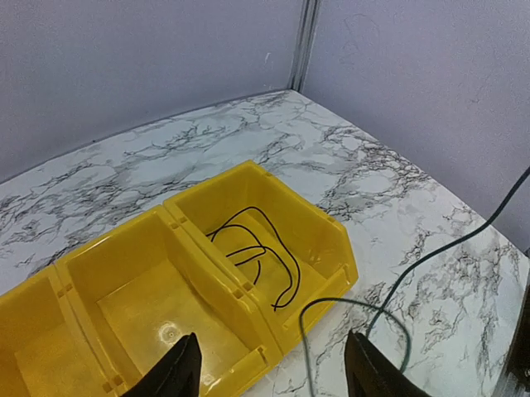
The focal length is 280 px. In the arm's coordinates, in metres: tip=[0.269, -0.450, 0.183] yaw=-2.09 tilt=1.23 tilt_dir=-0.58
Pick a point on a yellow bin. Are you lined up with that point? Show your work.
Yellow bin: at (317, 240)
Spot straight below the gripper: (245, 396)
Offset right in the picture ≈ 0.068 m
Offset up in the picture ≈ 0.152 m
Picture right, in the arm's axes = (cos(yaw), sin(yaw)) = (cos(-2.09), sin(-2.09)) = (-0.496, -0.868)
Picture up, in the arm's axes = (-sin(yaw), cos(yaw)) = (0.868, -0.496)
Move = offset right × picture right + offset up × picture up = 0.068 × (-0.496, -0.868) + 0.152 × (0.868, -0.496) = (0.098, -0.134) m
Goal = tip + move = (0.269, -0.450) + (0.098, -0.134) = (0.367, -0.584) m
Distance to move = √(0.098² + (-0.134)²) = 0.166 m
Lined up (within 0.02 m)? 0.166 ≥ 0.02, so no
